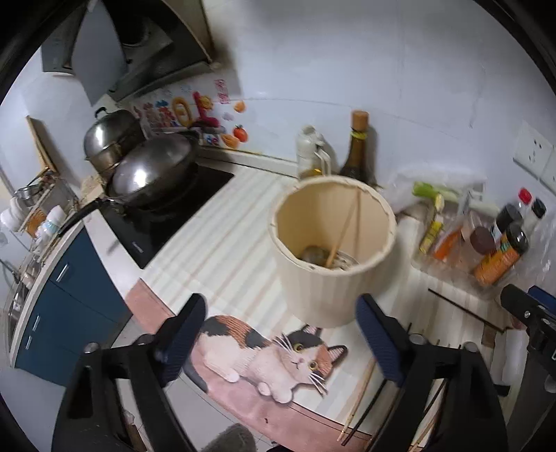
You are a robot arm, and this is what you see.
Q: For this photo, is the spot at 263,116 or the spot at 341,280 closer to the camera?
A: The spot at 341,280
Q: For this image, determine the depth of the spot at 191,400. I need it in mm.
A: Approx. 856 mm
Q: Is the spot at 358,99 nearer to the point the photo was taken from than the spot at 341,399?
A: No
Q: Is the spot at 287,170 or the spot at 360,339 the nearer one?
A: The spot at 360,339
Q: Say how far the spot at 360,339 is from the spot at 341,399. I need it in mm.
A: Approx. 112 mm
